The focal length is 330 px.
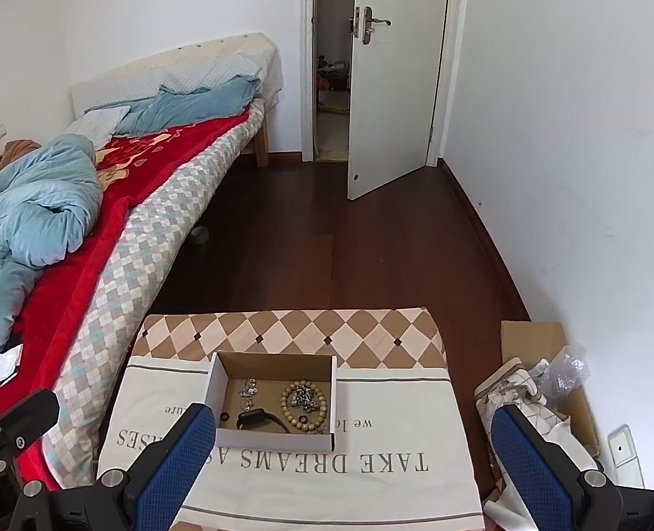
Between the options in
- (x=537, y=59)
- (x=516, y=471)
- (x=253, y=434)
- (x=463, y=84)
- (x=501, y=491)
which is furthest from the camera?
(x=463, y=84)

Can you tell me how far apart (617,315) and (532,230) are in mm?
525

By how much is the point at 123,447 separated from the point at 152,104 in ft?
6.415

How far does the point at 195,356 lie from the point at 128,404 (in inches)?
6.09

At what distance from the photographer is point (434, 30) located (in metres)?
1.517

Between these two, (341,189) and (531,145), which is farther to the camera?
(341,189)

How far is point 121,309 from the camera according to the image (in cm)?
62.7

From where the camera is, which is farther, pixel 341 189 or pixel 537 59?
pixel 341 189

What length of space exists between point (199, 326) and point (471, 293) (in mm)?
1086

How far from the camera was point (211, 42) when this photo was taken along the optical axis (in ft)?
5.424

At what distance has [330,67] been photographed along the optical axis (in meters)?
4.045

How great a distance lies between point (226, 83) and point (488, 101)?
1436mm

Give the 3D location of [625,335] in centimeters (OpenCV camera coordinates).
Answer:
(72.9, 14.2, 55.8)

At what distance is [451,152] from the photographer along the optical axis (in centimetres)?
200.3

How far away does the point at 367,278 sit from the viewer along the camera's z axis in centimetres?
134.0

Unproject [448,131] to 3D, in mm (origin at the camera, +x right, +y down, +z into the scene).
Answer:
(791, -927, 2019)

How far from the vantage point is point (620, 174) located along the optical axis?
579mm

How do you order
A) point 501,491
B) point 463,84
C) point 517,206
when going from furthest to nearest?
point 463,84 > point 517,206 > point 501,491

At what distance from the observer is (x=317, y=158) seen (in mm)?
2312

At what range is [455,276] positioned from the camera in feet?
4.448

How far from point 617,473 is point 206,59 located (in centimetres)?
260.8

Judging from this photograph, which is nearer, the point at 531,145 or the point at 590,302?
the point at 590,302

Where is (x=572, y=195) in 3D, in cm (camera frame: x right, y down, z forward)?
(74.1, -24.5, 80.7)
